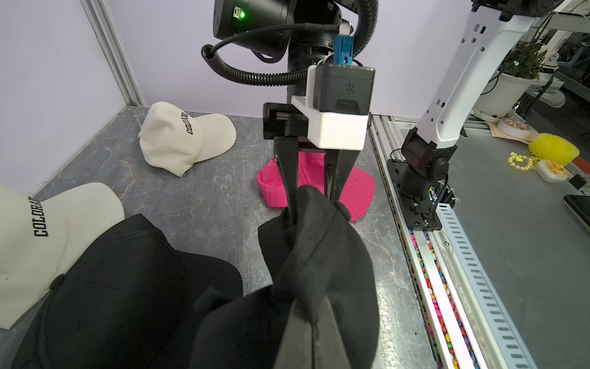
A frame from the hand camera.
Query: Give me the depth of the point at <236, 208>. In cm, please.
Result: 47.9 centimeters
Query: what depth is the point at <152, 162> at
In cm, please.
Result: 52.0 centimeters
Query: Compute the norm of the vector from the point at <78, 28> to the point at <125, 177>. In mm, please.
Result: 355 millimeters
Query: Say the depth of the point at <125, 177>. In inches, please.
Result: 20.2 inches
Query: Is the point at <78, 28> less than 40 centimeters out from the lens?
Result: no
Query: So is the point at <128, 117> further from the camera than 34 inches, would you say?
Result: no
